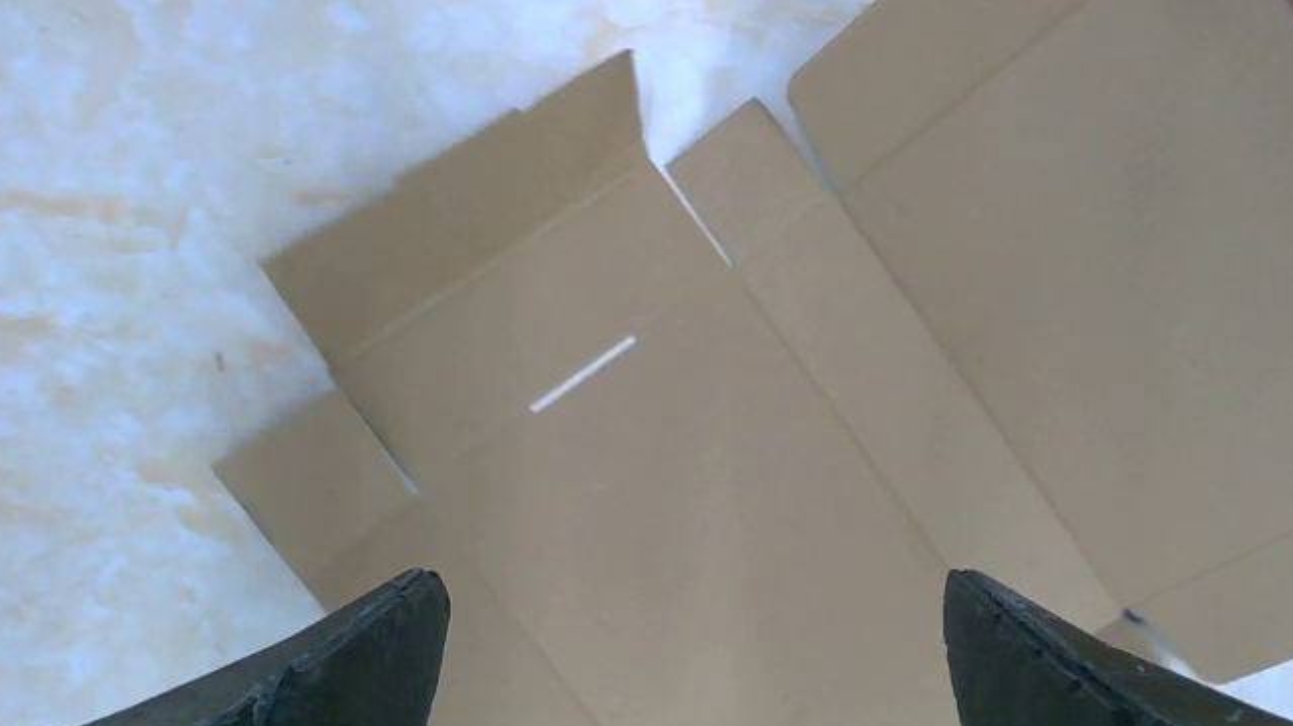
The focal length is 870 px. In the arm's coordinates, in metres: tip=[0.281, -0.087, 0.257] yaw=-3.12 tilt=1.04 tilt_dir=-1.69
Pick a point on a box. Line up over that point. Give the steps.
Box: pixel (1094, 360)
Spot straight below the gripper: (564, 606)
Error right in the image ≈ 0.233 m
Error up in the image ≈ 0.112 m
Image right, in the arm's axes = (cos(yaw), sin(yaw)) = (cos(-3.12), sin(-3.12)) = (-1.000, -0.022)
Image up, in the arm's axes = (-sin(yaw), cos(yaw)) = (0.022, -1.000)
Move = error right · image right + error up · image up = 0.233 · (-1.000, -0.022) + 0.112 · (0.022, -1.000) = (-0.231, -0.117) m
Target = tip + move = (0.281, -0.087) + (-0.231, -0.117) = (0.050, -0.204) m
Distance to move = √((-0.231)² + (-0.117)²) = 0.259 m
Lined up to begin with (within 0.02 m)? 0.259 ≥ 0.02, so no
